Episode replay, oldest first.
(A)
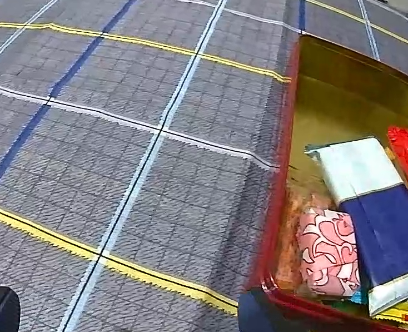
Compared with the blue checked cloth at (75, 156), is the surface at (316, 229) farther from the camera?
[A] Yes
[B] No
B
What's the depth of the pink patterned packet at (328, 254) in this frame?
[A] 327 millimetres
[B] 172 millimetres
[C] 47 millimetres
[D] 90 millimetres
B
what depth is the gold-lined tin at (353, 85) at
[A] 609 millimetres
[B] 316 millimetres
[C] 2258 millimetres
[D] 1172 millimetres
B
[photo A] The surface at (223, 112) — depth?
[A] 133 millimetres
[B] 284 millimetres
B
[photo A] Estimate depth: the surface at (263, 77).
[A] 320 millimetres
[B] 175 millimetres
A
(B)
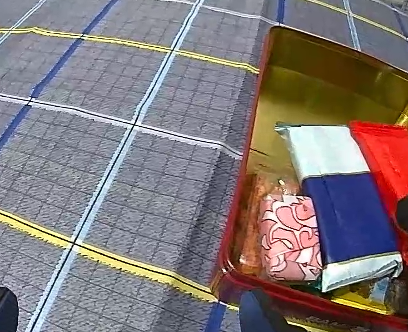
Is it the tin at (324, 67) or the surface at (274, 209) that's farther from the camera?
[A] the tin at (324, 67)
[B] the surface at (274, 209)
A
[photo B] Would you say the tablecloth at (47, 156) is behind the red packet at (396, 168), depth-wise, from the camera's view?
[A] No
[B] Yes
B
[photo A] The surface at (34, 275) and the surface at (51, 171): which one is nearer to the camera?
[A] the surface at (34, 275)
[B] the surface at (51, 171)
A
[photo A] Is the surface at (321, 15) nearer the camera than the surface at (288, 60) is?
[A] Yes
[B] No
B
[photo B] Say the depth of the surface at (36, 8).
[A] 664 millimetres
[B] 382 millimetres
B
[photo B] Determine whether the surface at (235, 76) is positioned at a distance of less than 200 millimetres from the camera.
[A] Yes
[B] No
B
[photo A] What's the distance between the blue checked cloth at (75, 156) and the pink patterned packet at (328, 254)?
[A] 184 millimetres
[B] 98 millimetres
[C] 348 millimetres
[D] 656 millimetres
A
